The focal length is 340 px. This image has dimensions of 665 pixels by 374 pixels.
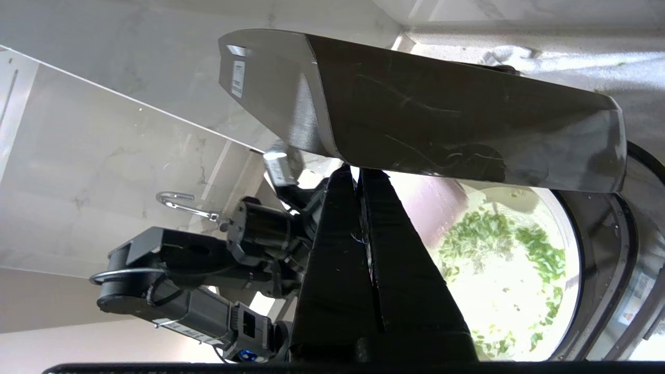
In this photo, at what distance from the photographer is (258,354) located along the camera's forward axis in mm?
622

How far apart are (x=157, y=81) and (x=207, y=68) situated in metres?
0.098

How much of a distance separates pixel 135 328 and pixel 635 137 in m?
1.585

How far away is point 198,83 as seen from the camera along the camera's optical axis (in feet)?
2.231

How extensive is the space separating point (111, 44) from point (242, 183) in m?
0.838

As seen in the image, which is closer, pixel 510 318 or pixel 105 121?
pixel 510 318

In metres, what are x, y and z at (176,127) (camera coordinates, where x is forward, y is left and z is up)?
(1.221, 0.580, 0.232)

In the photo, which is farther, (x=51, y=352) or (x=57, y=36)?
(x=51, y=352)

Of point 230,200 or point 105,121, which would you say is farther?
point 230,200

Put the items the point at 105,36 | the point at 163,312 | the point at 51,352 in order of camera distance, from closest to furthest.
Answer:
the point at 163,312
the point at 105,36
the point at 51,352

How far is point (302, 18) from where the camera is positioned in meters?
0.717

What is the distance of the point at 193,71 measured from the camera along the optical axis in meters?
0.668

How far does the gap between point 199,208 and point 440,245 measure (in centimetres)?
114.3

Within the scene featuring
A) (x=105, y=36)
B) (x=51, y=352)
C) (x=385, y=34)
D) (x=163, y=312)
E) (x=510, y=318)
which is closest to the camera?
(x=510, y=318)

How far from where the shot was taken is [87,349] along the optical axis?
3.859ft

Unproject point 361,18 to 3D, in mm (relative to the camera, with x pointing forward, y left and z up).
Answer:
(766, -60, 394)

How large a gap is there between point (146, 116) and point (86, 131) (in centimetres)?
19.6

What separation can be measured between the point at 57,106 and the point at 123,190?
343mm

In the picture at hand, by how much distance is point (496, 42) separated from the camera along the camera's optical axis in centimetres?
60.2

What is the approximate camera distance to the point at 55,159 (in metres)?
1.137

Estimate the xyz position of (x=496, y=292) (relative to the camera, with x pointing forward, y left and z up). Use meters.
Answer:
(0.408, -0.196, -0.125)

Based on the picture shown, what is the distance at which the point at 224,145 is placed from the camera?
51.55 inches

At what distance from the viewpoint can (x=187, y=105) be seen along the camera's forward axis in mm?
686
